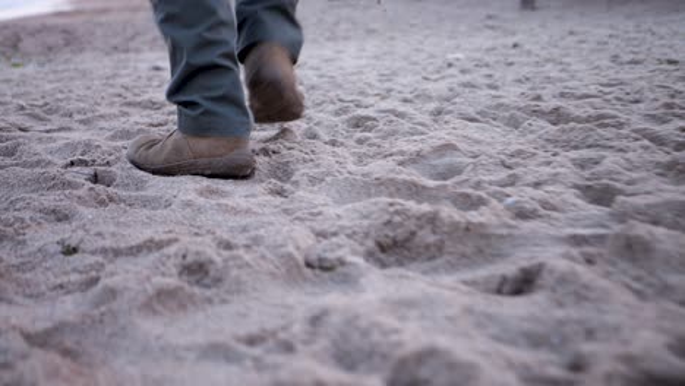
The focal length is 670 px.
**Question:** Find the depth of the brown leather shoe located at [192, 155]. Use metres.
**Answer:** 1.424

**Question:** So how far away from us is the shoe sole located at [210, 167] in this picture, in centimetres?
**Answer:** 143.0

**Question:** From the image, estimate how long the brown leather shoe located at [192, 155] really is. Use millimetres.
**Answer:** 270

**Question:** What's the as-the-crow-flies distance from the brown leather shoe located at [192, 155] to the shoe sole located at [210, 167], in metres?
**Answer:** 0.044

